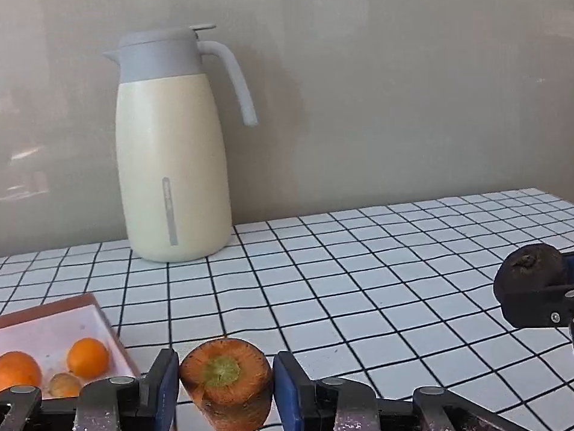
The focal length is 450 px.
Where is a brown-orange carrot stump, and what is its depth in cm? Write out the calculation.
Position in the image: (225, 374)
Edges: (202, 344), (263, 423)
Apparent span = sqrt((263 - 202)**2 + (423 - 344)**2) = 100 px
Actual span ~ 3.4 cm
Distance = focal length * actual span / apparent span = 450 * 3.4 / 100 = 15.3 cm
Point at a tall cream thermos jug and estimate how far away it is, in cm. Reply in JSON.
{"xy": [172, 164], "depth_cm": 48.4}
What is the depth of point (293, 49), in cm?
58.5
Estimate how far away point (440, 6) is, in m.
0.577
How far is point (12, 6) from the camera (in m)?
0.513
